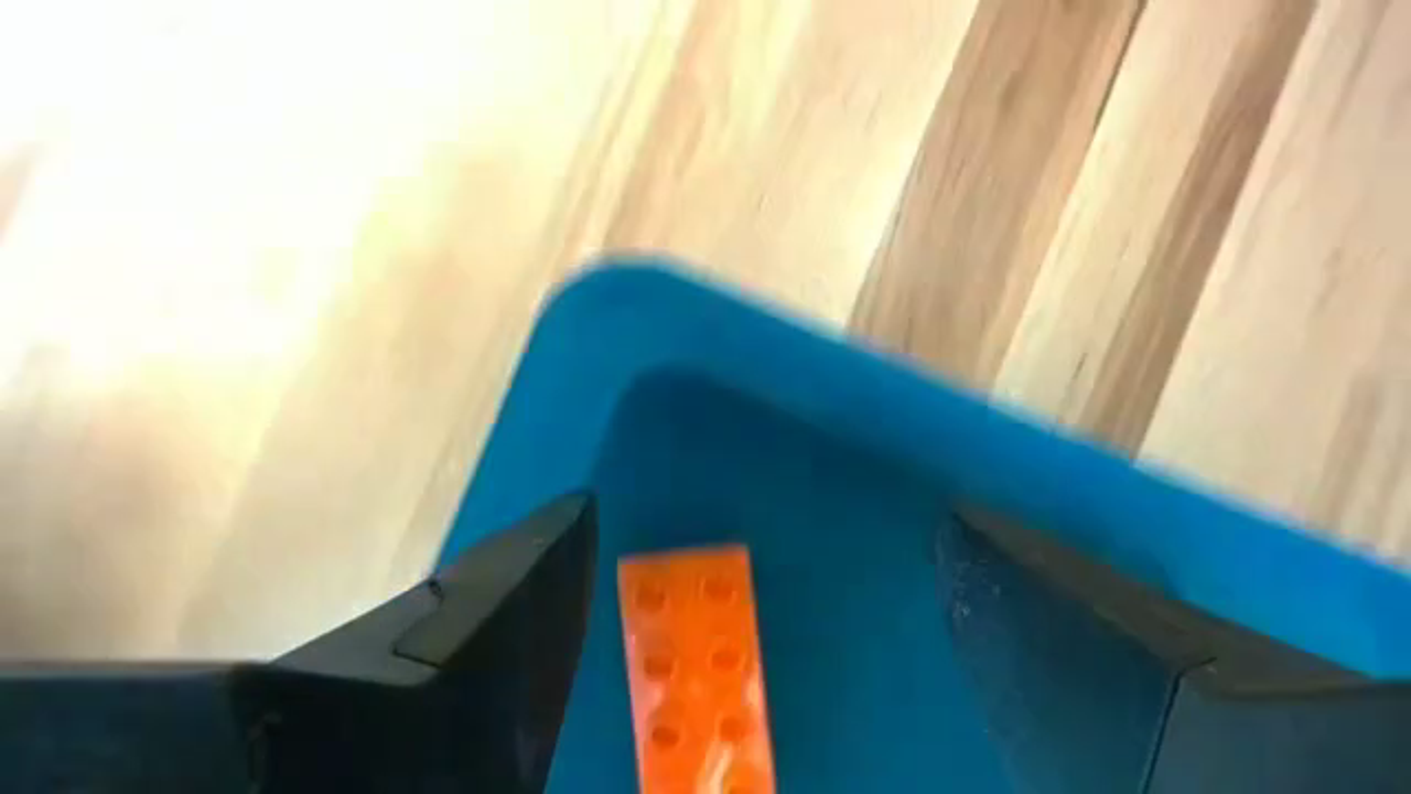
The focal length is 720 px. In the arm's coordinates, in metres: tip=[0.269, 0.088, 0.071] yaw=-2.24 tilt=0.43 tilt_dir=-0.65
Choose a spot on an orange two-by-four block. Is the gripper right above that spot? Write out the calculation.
Orange two-by-four block: at (684, 587)
Spot straight below the gripper: (751, 500)
Error right in the image ≈ -0.017 m
Error up in the image ≈ -0.019 m
Image right, in the arm's axes = (cos(yaw), sin(yaw)) = (cos(-2.24), sin(-2.24)) = (-0.620, -0.784)
Image up, in the arm's axes = (-sin(yaw), cos(yaw)) = (0.784, -0.620)
Move = error right · image right + error up · image up = -0.017 · (-0.620, -0.784) + (-0.019) · (0.784, -0.620) = (-0.004, 0.025) m
Goal = tip + move = (0.269, 0.088) + (-0.004, 0.025) = (0.265, 0.113) m
Length of the move = √((-0.004)² + 0.025²) = 0.025 m
Lined up (within 0.02 m)? 0.025 ≥ 0.02, so no
